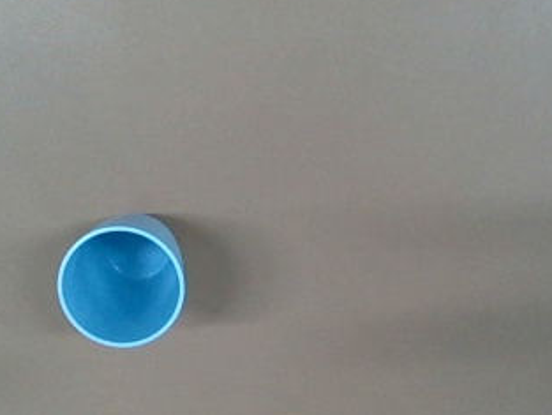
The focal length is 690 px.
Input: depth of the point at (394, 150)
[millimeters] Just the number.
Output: 518
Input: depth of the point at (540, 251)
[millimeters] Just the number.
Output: 536
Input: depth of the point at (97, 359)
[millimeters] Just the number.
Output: 540
